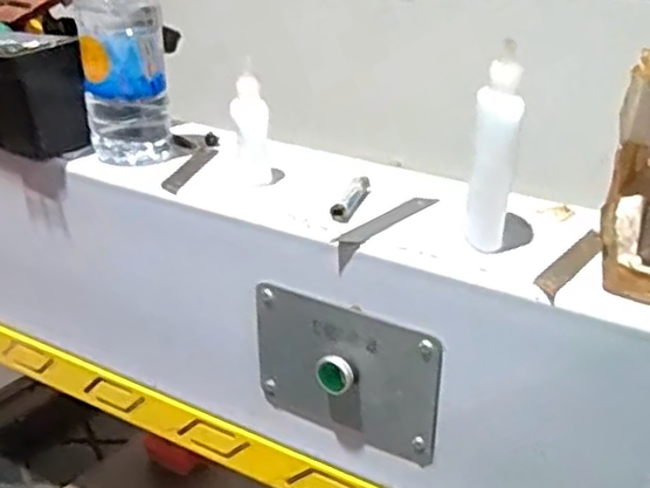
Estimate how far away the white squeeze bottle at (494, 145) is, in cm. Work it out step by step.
Edge pixels: (506, 39), (486, 253)
Actual size ≈ 13.3 cm
Size in pixels = √((506 - 486)² + (253 - 39)²) = 215 px
Focal length ≈ 780 px
Depth = focal length · actual size / size in pixels = 780 · 13.3 / 215 = 48.3 cm
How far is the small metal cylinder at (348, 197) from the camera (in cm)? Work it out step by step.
Edge pixels: (367, 177), (334, 221)
Actual size ≈ 4.0 cm
Size in pixels = √((367 - 334)² + (221 - 177)²) = 55 px
Depth = focal length · actual size / size in pixels = 780 · 4.0 / 55 = 56.7 cm
